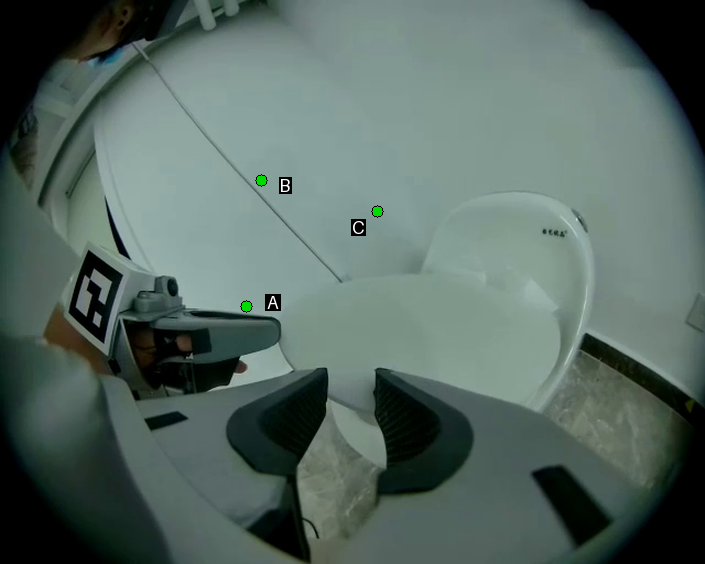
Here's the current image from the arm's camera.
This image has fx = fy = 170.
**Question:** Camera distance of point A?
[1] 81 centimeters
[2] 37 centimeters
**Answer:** 1

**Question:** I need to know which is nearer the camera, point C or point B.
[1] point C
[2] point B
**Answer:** 2

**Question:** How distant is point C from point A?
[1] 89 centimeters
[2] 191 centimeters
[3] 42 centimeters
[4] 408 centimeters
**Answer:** 1

